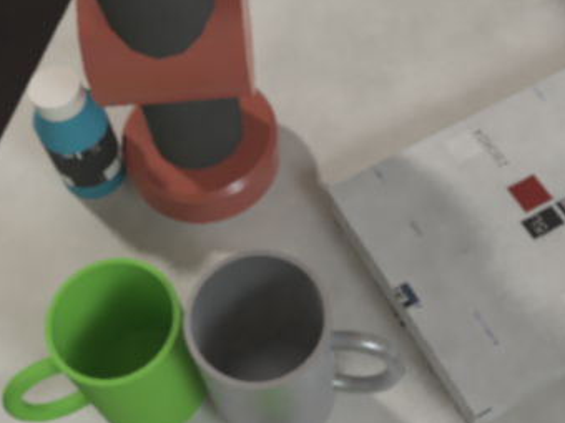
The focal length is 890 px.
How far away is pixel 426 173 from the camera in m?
0.536

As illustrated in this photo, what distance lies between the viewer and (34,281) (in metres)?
0.552

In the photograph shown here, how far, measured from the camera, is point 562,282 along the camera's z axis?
496 millimetres

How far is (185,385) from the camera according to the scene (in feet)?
1.534

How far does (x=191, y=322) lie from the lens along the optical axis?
1.364 ft

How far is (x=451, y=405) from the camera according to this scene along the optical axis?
0.498 metres

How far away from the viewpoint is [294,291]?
452mm

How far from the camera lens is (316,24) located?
0.635m
